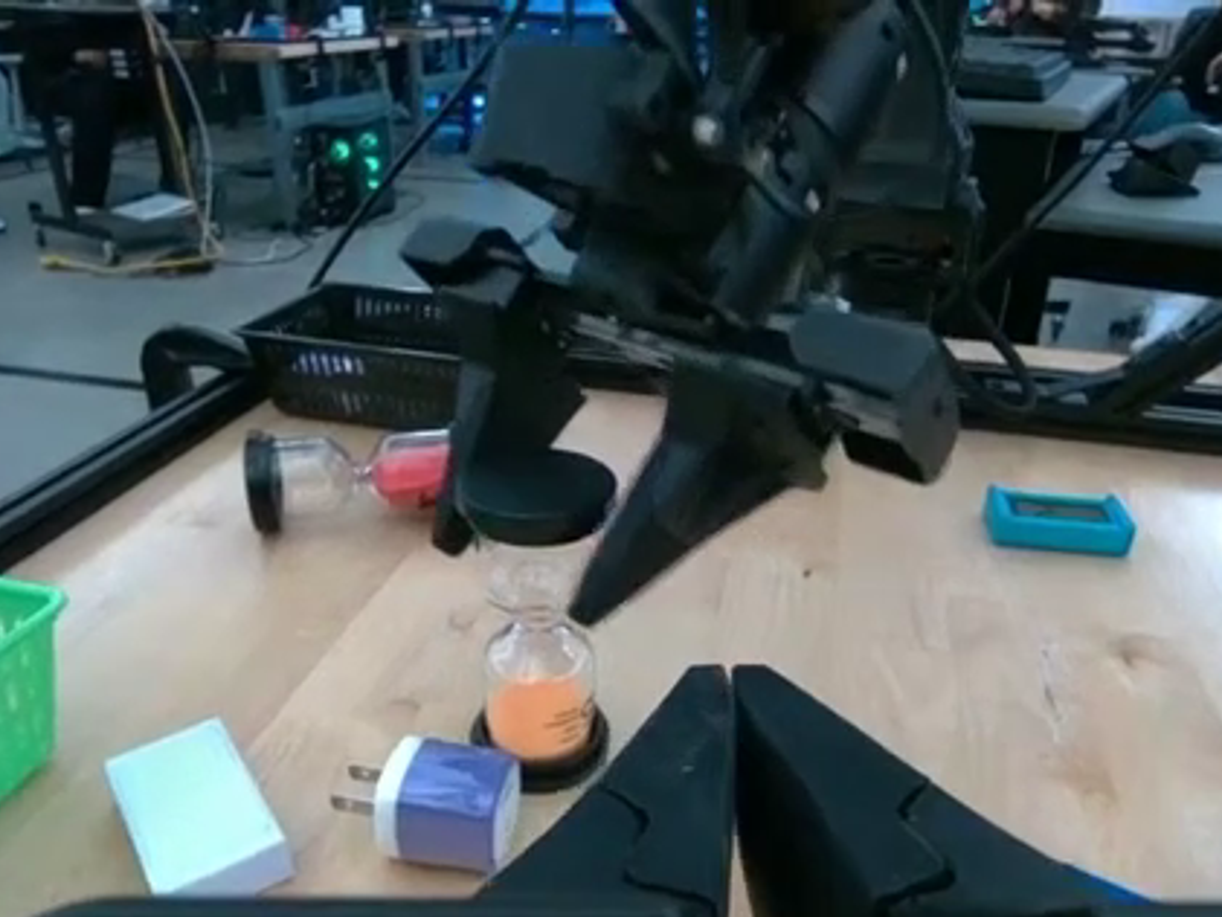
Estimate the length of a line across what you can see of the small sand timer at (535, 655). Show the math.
Actual span ≈ 10.6 cm
Edge pixels: (535, 451), (535, 790)
Span in pixels = 790 - 451 = 339 px
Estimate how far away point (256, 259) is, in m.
3.863
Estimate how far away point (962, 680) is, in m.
0.352
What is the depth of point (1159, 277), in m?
0.824
